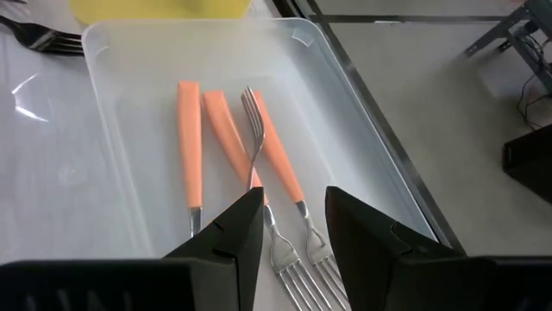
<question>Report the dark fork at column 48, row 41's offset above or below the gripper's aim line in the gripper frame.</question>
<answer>Up 6.1 centimetres.</answer>
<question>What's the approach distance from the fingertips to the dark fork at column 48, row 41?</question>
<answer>Approximately 14.5 centimetres.</answer>
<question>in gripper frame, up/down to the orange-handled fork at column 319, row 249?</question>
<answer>Down 10.2 centimetres.</answer>
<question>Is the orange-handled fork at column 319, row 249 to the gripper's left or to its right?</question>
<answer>Right.</answer>
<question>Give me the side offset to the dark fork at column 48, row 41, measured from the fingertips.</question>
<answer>Left 19.3 centimetres.</answer>
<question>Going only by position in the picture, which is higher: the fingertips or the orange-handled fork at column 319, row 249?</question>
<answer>The fingertips.</answer>
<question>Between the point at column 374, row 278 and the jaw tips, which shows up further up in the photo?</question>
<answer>The jaw tips.</answer>
